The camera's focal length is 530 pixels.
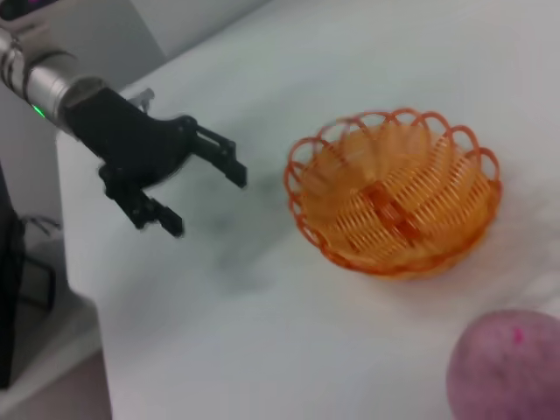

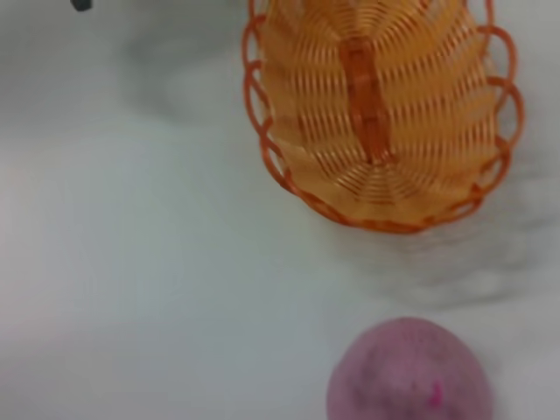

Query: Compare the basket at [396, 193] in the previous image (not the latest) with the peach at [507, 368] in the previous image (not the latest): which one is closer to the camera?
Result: peach
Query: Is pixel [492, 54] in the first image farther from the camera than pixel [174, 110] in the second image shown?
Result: Yes.
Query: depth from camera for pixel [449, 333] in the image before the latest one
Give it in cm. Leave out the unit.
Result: 29.9
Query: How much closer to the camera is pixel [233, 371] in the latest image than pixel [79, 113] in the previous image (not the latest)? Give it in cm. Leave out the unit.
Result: 19.7
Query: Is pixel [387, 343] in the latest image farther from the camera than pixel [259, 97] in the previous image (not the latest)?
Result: No.
